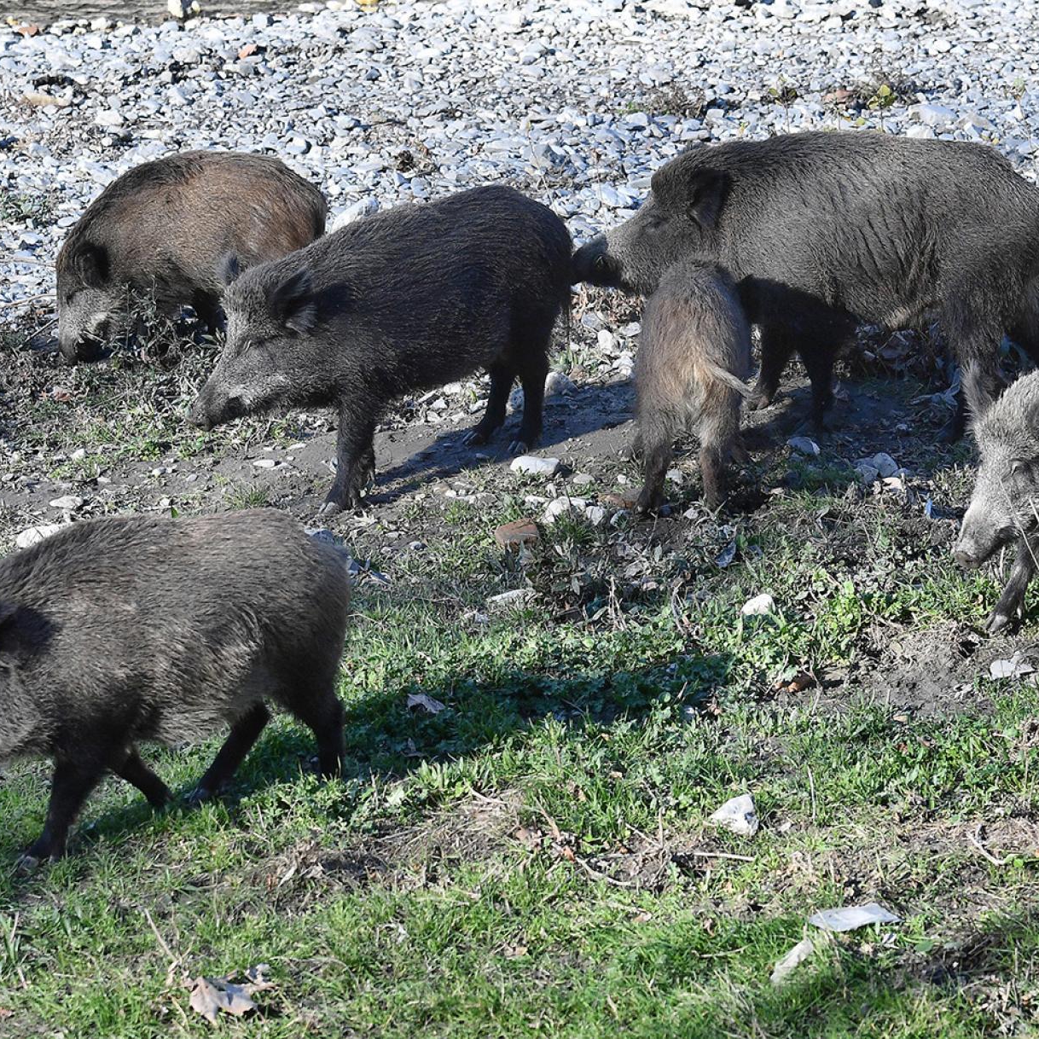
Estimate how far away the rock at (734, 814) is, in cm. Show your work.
Endpoints: (709, 819), (758, 819)
True size ≈ 14.1 cm
Apparent size = 758 − 709 = 49 px
Focal length ≈ 3220 px
Distance = focal length × true size ÷ apparent size = 3220 × 14.1 ÷ 49 = 926.6 cm
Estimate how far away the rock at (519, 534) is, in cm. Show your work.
Endpoints: (494, 538), (538, 527)
True size ≈ 19.8 cm
Apparent size = √((538 − 494)² + (538 − 527)²) = 45 px
Distance = focal length × true size ÷ apparent size = 3220 × 19.8 ÷ 45 = 1416.8 cm
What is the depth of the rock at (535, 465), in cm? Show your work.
Endpoints: (510, 463), (561, 469)
True size ≈ 24.5 cm
Apparent size = √((561 − 510)² + (469 − 463)²) = 51 px
Distance = focal length × true size ÷ apparent size = 3220 × 24.5 ÷ 51 = 1546.9 cm
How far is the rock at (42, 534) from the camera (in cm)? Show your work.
Endpoints: (15, 545), (67, 524)
True size ≈ 25.7 cm
Apparent size = √((67 − 15)² + (545 − 524)²) = 56 px
Distance = focal length × true size ÷ apparent size = 3220 × 25.7 ÷ 56 = 1477.8 cm
